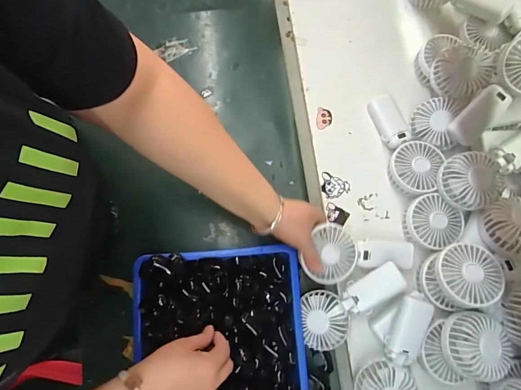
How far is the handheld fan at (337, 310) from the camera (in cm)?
52.7
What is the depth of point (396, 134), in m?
0.551
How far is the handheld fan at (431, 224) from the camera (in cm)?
55.2
